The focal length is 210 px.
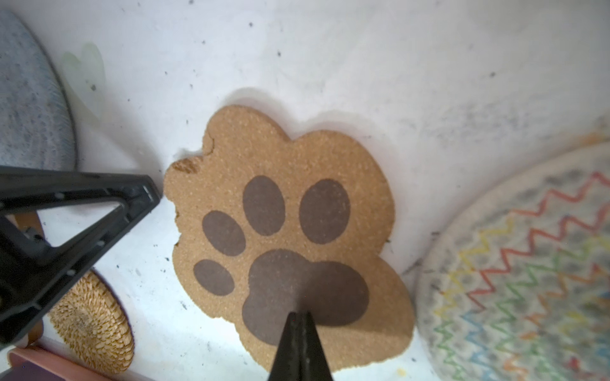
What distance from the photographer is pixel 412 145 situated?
0.072 meters

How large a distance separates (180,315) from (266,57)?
0.150 meters

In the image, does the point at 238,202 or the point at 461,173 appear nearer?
the point at 461,173

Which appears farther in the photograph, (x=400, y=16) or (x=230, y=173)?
(x=230, y=173)

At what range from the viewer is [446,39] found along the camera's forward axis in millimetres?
63

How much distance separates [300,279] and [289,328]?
18 mm

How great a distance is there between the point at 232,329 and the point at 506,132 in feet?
0.492

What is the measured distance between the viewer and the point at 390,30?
0.066 m

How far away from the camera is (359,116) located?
7.5 cm

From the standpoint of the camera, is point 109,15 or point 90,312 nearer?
point 109,15

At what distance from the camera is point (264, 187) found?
0.087 m

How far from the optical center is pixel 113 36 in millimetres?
100

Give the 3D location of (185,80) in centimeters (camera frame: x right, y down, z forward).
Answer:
(-5.0, -5.0, 9.4)

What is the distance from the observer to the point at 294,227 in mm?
88

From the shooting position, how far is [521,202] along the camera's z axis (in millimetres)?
63

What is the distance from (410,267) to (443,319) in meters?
0.022

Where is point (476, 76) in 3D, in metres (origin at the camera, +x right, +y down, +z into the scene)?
(0.052, -0.035, 0.063)

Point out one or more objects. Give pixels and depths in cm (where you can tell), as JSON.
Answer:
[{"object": "brown paw-shaped coaster", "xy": [283, 158], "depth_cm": 8.2}, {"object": "grey-blue coaster", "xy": [26, 99]}, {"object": "pale woven coaster", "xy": [528, 263], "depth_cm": 6.6}]
